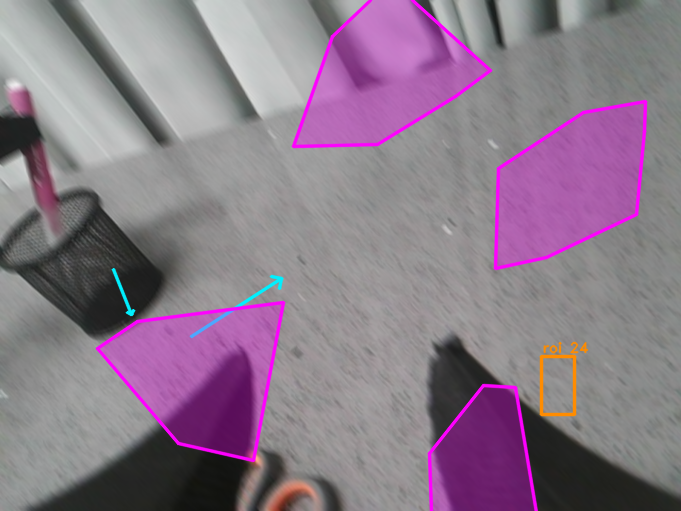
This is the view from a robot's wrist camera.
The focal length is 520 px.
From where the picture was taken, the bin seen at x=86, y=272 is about 16.2 in away.
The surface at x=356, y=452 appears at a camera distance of 11.4 in.
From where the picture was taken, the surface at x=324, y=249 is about 16.6 in away.
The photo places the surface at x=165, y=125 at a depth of 27.4 in.
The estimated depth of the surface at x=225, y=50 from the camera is 23.6 in.
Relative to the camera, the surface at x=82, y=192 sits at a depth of 17.0 in.
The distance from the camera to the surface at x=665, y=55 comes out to 17.0 in.
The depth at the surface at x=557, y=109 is 17.2 in.
